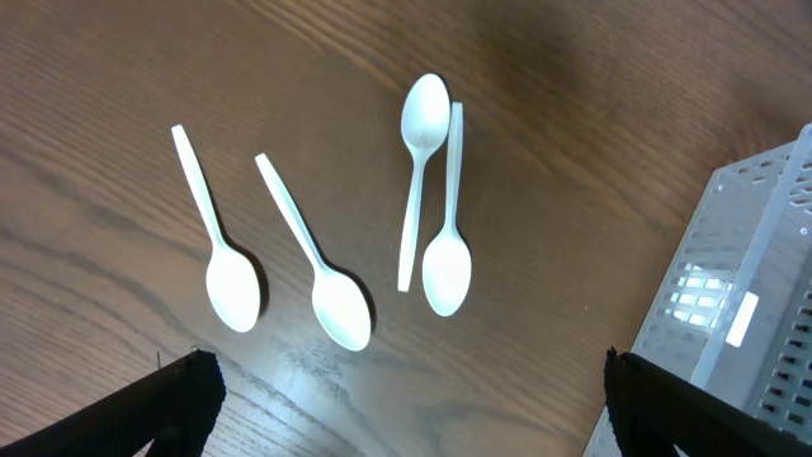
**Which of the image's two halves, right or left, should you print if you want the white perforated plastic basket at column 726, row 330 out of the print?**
left

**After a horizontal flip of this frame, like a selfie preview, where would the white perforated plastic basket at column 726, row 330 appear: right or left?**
left

